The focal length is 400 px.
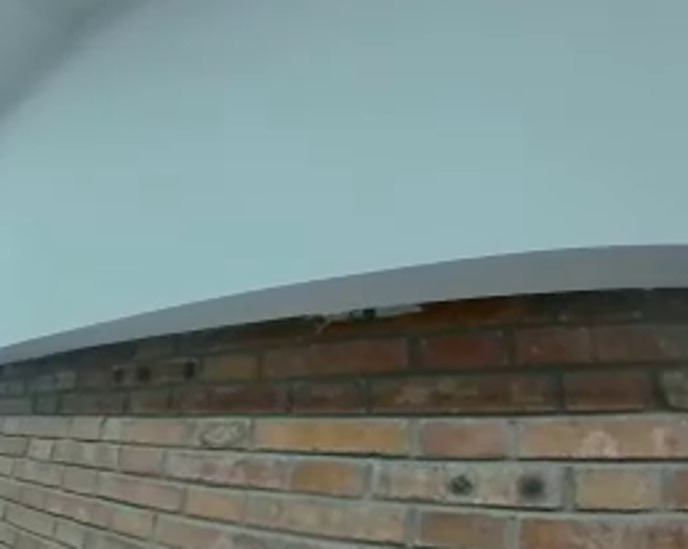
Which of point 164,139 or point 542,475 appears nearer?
point 542,475

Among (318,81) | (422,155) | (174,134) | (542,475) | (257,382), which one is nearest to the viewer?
(542,475)

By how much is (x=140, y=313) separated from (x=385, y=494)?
1.481 ft

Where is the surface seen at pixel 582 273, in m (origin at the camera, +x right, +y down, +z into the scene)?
(0.268, -0.014, 0.457)

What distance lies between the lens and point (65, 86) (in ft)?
4.100

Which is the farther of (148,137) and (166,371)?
(148,137)

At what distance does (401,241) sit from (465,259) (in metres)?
0.074

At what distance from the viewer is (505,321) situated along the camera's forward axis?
54.6 cm

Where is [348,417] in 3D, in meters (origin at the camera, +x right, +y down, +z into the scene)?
(0.011, 0.193, 0.539)

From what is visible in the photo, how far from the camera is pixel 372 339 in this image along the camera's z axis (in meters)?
0.588

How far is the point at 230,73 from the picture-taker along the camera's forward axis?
31.38 inches

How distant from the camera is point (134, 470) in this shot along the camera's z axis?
1.947ft

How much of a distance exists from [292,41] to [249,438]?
72.9 cm

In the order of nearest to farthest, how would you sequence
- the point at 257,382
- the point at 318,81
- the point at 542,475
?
the point at 542,475, the point at 257,382, the point at 318,81

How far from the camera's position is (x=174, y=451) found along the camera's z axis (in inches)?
23.20

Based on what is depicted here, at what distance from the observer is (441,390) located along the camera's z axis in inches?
20.58

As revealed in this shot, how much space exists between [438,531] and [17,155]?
1648 mm

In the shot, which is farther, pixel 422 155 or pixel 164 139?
pixel 164 139

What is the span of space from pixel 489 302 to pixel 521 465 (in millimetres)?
215

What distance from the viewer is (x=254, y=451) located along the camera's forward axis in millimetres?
551

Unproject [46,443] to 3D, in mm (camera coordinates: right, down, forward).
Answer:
(-685, 359, 701)

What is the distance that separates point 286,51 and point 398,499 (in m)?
0.777

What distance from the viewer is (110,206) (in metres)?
0.744
